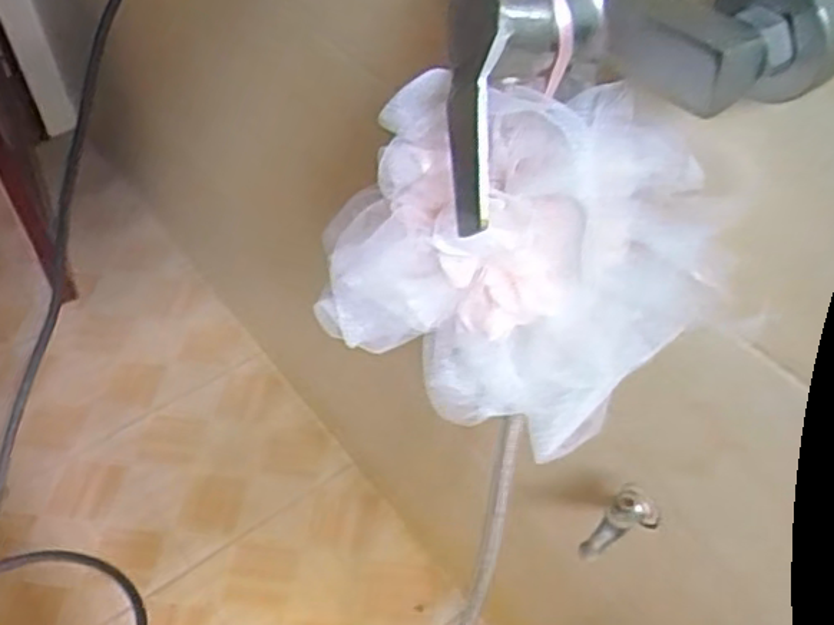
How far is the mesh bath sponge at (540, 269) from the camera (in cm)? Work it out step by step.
Opposite edges: (313, 307), (706, 304)
True size: about 20.9 cm
Size in pixels = sqrt((706 - 313)^2 + (307 - 304)^2) = 393 px
Focal length: about 820 px
Depth = focal length * true size / size in pixels = 820 * 20.9 / 393 = 43.6 cm
